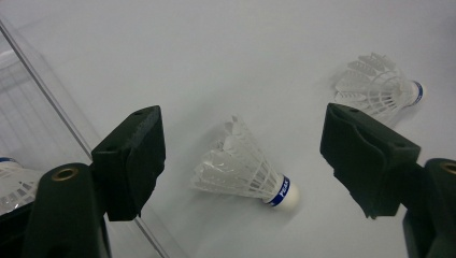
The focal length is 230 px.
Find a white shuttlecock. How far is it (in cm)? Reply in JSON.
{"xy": [375, 89], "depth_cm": 23.3}
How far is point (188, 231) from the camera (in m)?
0.18
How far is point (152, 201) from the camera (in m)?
0.18
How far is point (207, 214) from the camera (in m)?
0.18
